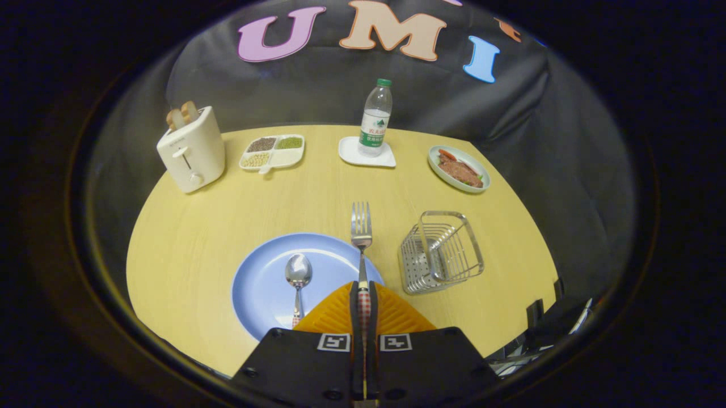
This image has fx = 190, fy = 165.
### Guess how far the point at x=473, y=202 is from the lens. No need to be exact.
16 in

### Check if the spoon at x=297, y=277 is closer to camera than the point at x=412, y=129. Reply YES or NO.
YES

### Quick one: depth of the point at x=451, y=97? No need to be exact.
21 in

### Quick one: depth of the point at x=218, y=196? No need to be exact.
12 in

### In this image, is the point at x=316, y=326 over 2 in away from the camera? Reply YES or NO.
YES

### Of the point at x=407, y=75 and the point at x=484, y=284, which one is farther from the camera?
the point at x=407, y=75

